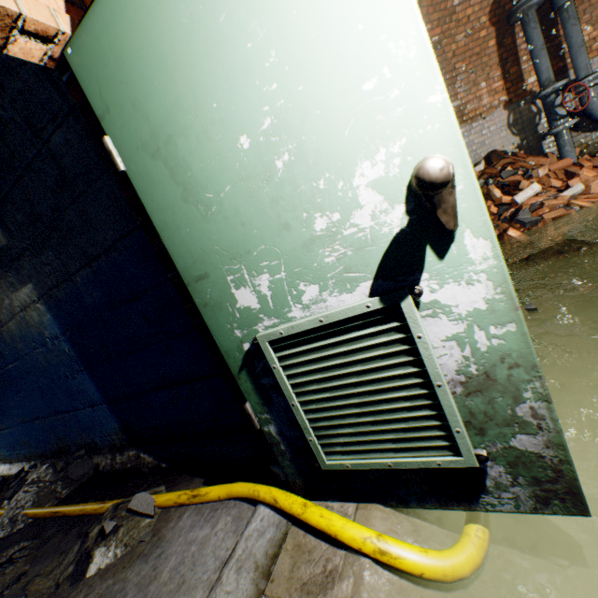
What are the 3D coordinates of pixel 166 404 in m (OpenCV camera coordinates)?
(-0.96, 0.76, 2.17)

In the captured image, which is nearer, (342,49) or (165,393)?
(342,49)

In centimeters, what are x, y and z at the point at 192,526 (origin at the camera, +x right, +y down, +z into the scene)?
(-57, 122, 160)

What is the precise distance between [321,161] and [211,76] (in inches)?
17.3

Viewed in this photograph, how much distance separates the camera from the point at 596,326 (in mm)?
2027

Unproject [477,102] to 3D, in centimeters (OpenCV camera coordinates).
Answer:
(324, -357, 542)

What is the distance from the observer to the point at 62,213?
6.31 ft

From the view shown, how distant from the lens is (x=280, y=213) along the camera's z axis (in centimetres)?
98

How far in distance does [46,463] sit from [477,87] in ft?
27.8

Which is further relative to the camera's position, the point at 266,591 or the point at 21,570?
the point at 21,570

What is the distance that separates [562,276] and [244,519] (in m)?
3.16

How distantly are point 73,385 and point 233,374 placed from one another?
7.15ft

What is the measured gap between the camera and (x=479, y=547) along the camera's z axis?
1.02 meters

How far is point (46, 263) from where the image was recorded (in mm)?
2178

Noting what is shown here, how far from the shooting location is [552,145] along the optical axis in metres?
5.55

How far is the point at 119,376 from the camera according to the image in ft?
7.52

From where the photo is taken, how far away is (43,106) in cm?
163

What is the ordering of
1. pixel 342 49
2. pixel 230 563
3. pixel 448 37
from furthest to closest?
1. pixel 448 37
2. pixel 230 563
3. pixel 342 49

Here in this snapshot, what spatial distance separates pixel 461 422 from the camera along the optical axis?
0.94 m

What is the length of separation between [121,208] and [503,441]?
2060 millimetres

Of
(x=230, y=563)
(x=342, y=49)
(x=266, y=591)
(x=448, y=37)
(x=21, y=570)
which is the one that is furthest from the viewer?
(x=448, y=37)

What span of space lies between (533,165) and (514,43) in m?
2.22
